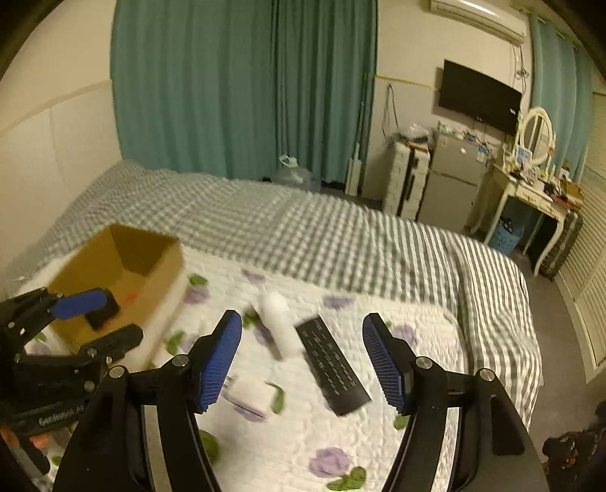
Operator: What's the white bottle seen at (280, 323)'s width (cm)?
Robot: approximately 3.7 centimeters
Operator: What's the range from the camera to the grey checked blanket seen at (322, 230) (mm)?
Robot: approximately 448 millimeters
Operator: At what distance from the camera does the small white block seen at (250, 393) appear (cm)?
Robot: approximately 24.4 centimeters
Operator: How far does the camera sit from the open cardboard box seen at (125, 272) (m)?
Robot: approximately 0.368 meters
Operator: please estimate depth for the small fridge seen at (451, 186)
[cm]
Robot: approximately 138.4 centimeters
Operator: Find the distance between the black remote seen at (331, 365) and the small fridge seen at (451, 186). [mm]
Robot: approximately 1641 millimeters
